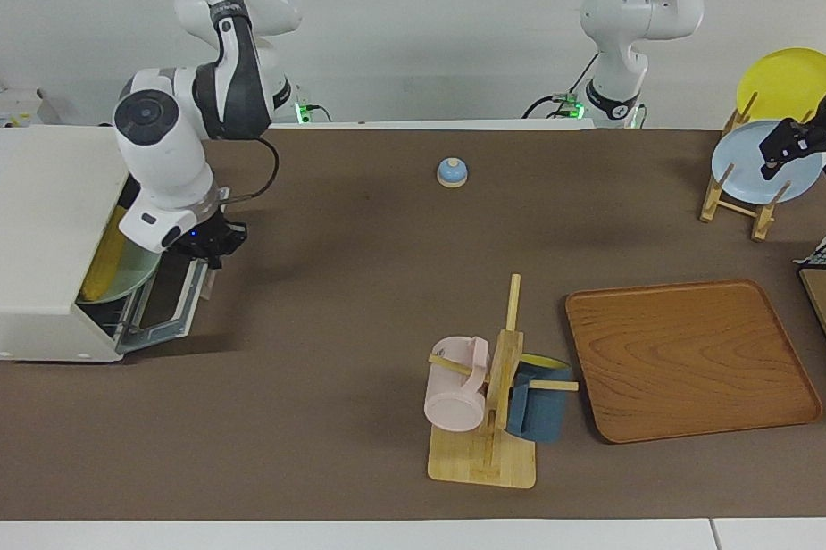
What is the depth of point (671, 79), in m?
1.940
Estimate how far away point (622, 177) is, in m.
1.164
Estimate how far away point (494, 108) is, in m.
2.022
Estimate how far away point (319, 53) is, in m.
1.791
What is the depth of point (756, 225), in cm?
109.0
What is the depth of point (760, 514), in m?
0.795
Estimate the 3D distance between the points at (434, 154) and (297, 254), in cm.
37.1
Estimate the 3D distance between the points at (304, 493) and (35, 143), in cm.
72.1
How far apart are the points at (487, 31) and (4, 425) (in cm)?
155.3
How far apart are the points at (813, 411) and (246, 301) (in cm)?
96.3
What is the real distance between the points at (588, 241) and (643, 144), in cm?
30.9
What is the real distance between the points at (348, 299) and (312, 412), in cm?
20.8
